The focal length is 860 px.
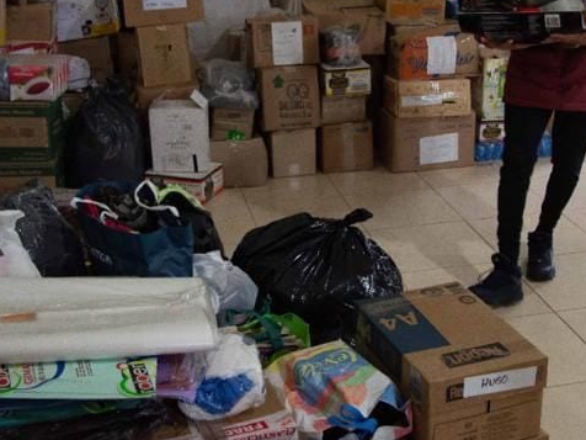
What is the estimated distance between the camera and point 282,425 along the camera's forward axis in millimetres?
1812

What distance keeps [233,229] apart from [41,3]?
1.38 m

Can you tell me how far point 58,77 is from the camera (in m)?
3.43

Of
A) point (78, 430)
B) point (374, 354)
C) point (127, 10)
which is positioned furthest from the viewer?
point (127, 10)

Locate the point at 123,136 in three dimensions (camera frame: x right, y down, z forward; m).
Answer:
(-0.71, -0.35, 3.61)

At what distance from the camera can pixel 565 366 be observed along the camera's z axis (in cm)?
249

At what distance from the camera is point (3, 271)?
2117mm

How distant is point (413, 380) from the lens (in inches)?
73.6

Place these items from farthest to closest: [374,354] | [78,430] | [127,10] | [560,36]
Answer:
[127,10] → [560,36] → [374,354] → [78,430]

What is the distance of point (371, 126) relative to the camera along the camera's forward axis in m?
4.15

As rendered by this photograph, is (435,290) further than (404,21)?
No

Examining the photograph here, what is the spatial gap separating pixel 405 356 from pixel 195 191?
202cm

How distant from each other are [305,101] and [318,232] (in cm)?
167

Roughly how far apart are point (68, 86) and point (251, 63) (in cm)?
86

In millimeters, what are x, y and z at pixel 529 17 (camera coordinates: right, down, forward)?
(688, -585, 2434)

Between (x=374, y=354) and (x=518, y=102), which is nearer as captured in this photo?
(x=374, y=354)

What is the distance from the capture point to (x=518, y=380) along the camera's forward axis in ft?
6.13

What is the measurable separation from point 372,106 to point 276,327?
2.34 metres

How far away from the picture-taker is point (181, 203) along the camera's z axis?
2433 mm

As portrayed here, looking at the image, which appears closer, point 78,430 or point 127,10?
point 78,430

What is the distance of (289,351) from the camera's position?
214cm

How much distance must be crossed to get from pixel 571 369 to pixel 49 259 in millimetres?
1495

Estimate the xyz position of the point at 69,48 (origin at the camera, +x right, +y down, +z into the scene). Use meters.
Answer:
(-1.10, -0.84, 4.22)
